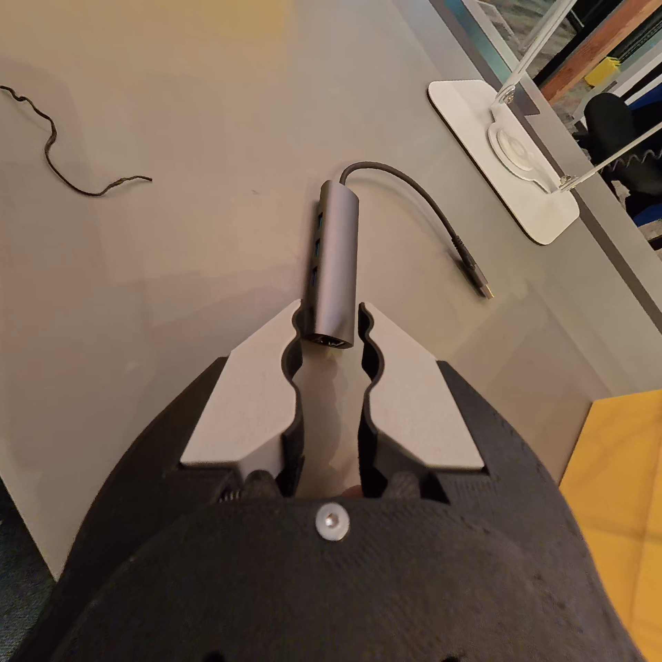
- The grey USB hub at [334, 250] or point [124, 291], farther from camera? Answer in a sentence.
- Between the grey USB hub at [334, 250] and point [124, 291], the object deeper in the scene is the grey USB hub at [334, 250].
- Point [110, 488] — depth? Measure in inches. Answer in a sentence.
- The camera is separated from point [110, 488] by 2.3in.
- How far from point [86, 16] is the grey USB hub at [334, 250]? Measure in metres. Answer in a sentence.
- The straight-line distance between the grey USB hub at [334, 250] and point [86, 16] is 0.205m.
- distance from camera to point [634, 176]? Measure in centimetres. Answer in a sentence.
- The distance from the camera to point [634, 176] is 116.3cm.
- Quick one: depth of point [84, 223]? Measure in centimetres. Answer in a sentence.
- Point [84, 223] lies at roughly 13.1cm from the camera.
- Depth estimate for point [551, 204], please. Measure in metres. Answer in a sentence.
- The camera sees point [551, 204] at a depth of 0.344m.
